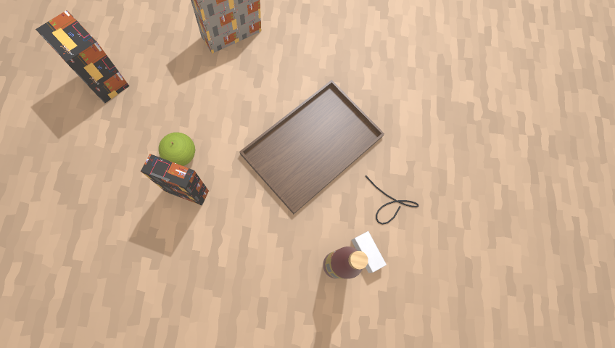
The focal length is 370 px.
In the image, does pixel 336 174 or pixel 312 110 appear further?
pixel 312 110

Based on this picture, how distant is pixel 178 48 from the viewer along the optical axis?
3.101ft

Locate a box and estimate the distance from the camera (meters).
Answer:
(83, 55), 0.736 meters

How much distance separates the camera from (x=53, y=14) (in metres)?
0.94

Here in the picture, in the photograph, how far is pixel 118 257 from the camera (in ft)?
2.60

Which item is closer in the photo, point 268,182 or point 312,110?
point 268,182

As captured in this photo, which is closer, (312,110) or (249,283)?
(249,283)

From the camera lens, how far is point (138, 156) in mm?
857

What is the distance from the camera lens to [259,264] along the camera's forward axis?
81.6cm

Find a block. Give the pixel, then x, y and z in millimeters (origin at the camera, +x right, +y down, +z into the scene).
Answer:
[370, 251], at (140, 170, 808)

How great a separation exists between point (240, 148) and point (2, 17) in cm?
69.3

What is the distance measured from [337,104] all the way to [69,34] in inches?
23.59

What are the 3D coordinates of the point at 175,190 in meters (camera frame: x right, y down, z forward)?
(-0.271, 0.034, 0.752)

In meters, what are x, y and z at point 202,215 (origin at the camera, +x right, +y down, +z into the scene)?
(-0.239, 0.095, 0.834)

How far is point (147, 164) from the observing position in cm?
68.4

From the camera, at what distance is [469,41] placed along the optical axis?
3.405ft

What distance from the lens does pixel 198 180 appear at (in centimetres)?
73.7

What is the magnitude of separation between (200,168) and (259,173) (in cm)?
14.1

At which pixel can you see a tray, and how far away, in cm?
[311,146], 90.2 cm

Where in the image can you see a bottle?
(344,263)

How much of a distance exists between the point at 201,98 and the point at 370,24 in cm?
51.1
